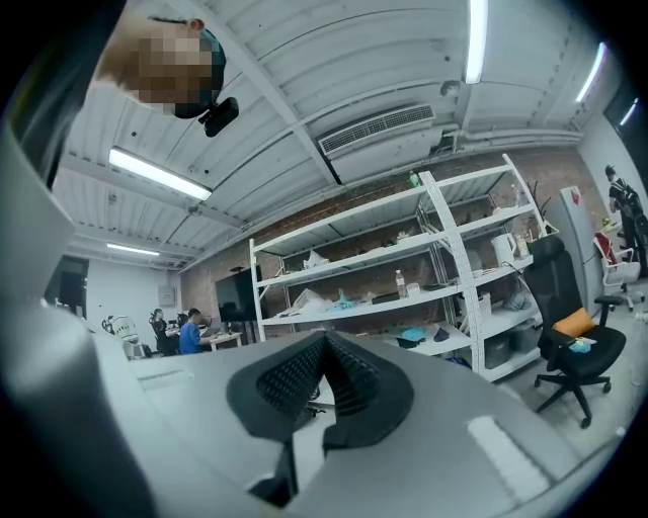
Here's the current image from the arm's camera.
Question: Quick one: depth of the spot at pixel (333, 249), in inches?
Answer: approximately 77.1 inches

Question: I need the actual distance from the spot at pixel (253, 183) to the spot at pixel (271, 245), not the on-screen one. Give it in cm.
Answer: approximately 107.5 centimetres

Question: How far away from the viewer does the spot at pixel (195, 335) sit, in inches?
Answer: approximately 63.9 inches

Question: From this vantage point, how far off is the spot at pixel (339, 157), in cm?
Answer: approximately 148.6 centimetres

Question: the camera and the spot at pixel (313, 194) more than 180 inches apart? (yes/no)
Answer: no

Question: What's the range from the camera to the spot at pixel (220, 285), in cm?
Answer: approximately 221.3 centimetres

